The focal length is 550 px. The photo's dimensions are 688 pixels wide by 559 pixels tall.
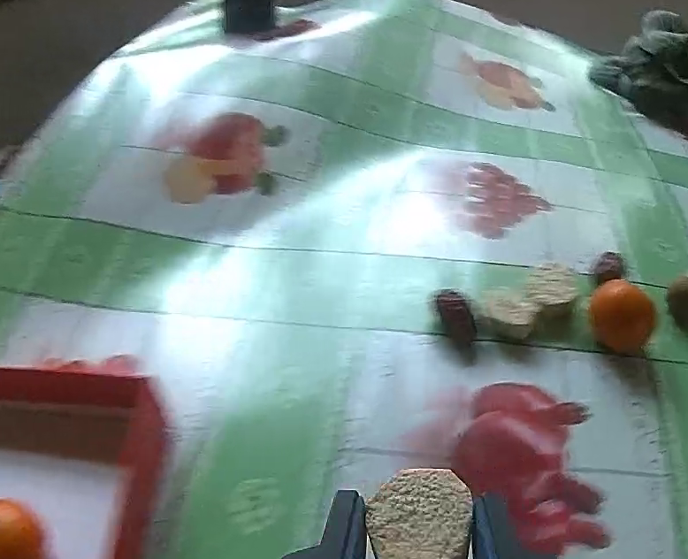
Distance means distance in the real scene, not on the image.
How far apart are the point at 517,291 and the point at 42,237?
0.960 feet

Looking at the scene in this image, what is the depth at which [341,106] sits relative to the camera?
1.364 feet

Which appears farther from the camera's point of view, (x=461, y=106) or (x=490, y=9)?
(x=490, y=9)

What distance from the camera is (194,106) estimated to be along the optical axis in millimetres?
393

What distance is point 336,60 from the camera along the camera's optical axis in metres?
0.45

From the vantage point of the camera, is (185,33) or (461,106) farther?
(185,33)

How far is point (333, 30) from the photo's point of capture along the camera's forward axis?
476mm

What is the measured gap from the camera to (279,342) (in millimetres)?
261

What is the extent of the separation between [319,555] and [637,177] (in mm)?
394

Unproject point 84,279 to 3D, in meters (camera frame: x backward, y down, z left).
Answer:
(-0.300, -0.006, 0.155)

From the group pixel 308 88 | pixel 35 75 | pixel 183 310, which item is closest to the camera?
pixel 183 310

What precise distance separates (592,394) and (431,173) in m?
0.20

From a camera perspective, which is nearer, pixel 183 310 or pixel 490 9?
pixel 183 310

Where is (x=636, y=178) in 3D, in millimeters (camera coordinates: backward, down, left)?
(-379, -88, -223)

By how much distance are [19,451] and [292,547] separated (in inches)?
5.31

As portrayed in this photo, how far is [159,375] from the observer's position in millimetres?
250

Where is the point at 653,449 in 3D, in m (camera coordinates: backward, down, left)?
(-0.202, 0.071, -0.134)

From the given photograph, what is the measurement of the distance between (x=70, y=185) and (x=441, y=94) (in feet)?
1.01

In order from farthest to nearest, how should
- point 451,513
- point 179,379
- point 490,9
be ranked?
point 490,9 → point 179,379 → point 451,513

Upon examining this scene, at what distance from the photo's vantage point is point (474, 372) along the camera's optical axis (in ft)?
0.79

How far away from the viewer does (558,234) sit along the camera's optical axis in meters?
0.32

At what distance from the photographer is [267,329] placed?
268mm
